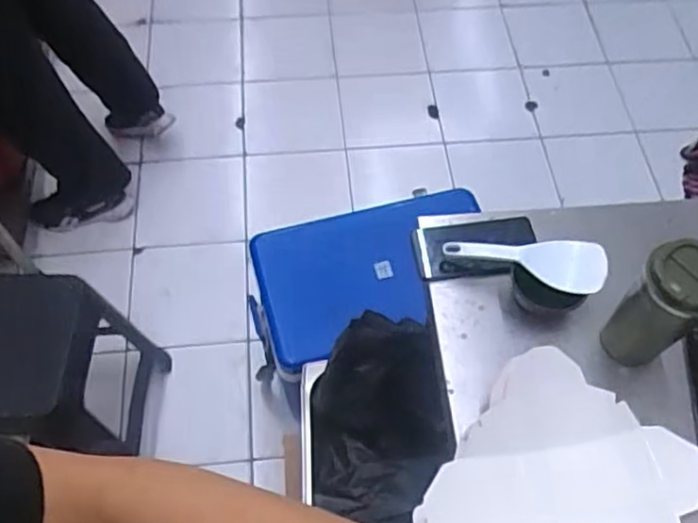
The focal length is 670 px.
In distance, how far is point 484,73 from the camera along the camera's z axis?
2.137 metres

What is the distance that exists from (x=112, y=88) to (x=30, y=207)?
365 millimetres

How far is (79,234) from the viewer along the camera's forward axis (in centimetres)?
169.9

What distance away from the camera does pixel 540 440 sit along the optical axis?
0.742 m

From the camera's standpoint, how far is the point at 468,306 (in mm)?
826

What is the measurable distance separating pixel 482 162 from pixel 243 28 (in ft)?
2.751

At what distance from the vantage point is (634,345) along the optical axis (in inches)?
29.66

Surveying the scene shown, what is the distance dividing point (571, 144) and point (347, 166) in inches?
26.55

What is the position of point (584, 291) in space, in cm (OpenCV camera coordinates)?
(28.0, 3.6, 79.1)

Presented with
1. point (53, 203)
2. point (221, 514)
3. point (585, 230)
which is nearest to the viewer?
point (221, 514)

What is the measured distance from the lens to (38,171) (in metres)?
1.613

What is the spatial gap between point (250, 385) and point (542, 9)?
1568 mm

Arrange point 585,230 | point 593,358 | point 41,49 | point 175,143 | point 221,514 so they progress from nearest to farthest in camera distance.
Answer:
1. point 221,514
2. point 593,358
3. point 585,230
4. point 41,49
5. point 175,143

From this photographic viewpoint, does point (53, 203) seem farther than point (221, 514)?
Yes

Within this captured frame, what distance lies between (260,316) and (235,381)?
345 mm

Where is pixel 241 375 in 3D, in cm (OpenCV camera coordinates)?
(-26.3, 28.1, 165.1)

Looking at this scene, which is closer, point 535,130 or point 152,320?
point 152,320

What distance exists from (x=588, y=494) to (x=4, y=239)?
1.334 meters

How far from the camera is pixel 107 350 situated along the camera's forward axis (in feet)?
5.162

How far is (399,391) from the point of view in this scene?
3.334 feet

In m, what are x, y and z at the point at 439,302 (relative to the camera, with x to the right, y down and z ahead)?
(0.113, 0.052, 0.835)

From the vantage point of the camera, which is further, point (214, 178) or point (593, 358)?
point (214, 178)

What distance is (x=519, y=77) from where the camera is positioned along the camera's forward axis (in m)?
2.143
